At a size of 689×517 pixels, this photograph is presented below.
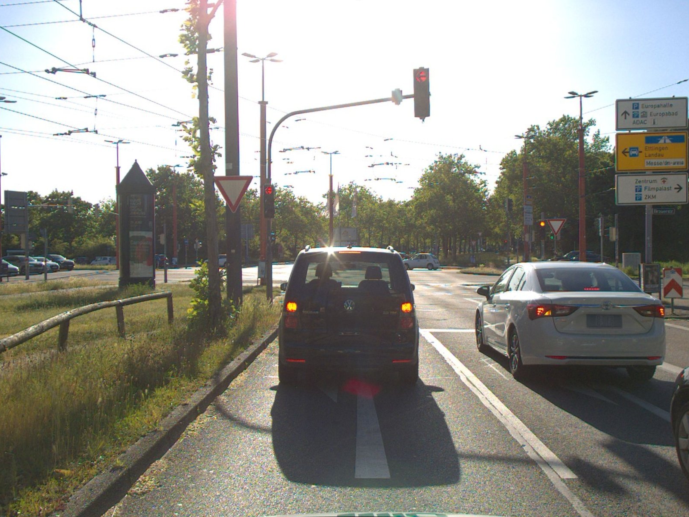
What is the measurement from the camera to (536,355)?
8368 millimetres

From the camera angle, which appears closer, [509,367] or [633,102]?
[509,367]

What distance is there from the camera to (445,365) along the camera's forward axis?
9843mm

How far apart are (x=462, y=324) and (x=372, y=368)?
27.1ft

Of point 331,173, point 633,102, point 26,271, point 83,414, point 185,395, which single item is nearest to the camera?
point 83,414

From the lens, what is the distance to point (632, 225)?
224 feet

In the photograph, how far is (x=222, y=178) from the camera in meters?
14.5

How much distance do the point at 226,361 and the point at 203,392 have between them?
2.03 metres

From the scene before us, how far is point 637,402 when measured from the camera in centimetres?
743

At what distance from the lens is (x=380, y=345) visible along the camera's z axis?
25.8 feet

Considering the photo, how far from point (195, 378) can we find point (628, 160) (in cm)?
1854

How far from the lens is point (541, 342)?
8.27 metres

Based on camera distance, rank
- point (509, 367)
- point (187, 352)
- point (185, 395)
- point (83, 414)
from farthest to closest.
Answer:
point (509, 367), point (187, 352), point (185, 395), point (83, 414)

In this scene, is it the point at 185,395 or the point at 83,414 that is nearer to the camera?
the point at 83,414

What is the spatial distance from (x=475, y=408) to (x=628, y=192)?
686 inches

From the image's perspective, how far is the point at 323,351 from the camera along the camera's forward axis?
7.91 metres

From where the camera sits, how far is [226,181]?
1447cm

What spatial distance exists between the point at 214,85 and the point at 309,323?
6001 mm

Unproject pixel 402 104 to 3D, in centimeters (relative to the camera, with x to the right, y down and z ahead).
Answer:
(142, -361, 1705)

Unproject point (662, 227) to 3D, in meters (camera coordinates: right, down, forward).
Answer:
(31.28, -2.94, 67.95)

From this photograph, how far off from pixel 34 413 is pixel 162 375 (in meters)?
2.33

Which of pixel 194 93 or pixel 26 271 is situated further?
pixel 26 271

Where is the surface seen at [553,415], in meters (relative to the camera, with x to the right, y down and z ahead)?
(2.05, 1.46, 6.78)
